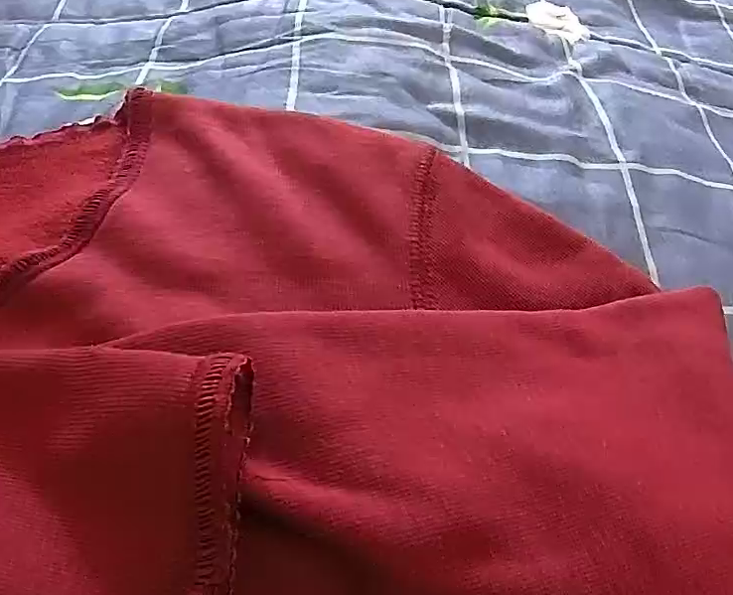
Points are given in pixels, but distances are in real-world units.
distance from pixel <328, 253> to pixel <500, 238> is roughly 2.3 inches
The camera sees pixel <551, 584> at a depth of 5.9 inches.
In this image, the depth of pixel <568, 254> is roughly 9.8 inches.
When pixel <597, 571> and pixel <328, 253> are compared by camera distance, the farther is pixel <328, 253>.
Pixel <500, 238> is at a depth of 9.6 inches.
